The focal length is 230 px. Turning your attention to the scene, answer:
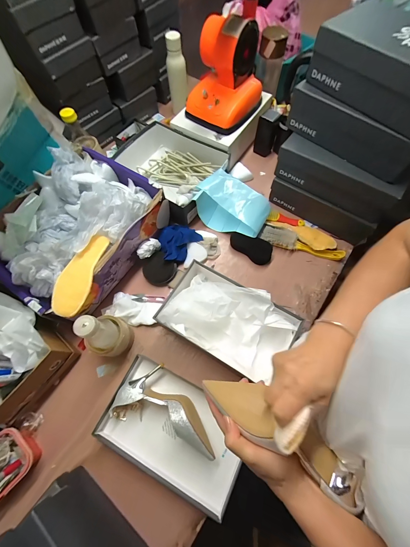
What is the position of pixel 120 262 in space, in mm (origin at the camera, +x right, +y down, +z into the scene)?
(-218, -28, 590)

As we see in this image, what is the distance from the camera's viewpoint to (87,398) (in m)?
0.562

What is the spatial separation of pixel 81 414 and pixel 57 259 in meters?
0.372

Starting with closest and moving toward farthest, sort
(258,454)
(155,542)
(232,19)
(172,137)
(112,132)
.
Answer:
(258,454) < (155,542) < (232,19) < (172,137) < (112,132)

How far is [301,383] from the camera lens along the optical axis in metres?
0.266

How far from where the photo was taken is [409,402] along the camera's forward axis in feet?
0.608

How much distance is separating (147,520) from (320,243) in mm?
757

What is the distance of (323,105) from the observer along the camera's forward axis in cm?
50.4

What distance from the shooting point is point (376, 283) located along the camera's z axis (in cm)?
32.2

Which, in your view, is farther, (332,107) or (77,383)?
(77,383)

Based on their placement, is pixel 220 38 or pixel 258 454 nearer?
pixel 258 454

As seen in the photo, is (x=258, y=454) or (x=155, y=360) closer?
(x=258, y=454)

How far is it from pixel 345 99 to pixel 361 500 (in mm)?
677

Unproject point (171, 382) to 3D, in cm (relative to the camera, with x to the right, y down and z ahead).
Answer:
(-7.9, 25.7, 53.9)

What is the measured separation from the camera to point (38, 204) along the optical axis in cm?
60.6

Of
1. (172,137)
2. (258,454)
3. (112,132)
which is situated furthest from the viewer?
(112,132)

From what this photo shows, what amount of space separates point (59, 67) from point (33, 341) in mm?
712

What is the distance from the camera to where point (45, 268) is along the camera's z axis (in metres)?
0.505

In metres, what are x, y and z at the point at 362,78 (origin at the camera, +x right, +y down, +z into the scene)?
(0.299, -0.370, 0.434)

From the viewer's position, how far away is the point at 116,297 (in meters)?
0.607

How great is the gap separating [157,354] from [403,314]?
1.603ft

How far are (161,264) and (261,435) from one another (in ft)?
1.516

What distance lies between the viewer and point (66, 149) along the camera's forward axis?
1.990 ft
